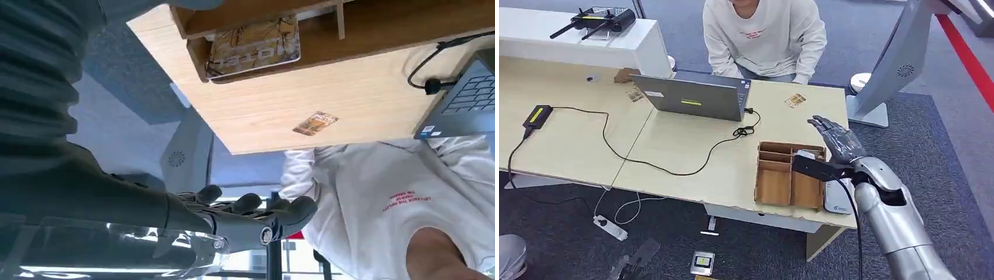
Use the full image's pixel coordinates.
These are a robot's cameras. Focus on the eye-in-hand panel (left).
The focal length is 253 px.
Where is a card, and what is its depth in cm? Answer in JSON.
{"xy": [255, 47], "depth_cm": 14.3}
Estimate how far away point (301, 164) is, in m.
0.82
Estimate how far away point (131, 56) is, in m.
1.37
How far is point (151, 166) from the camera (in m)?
2.91
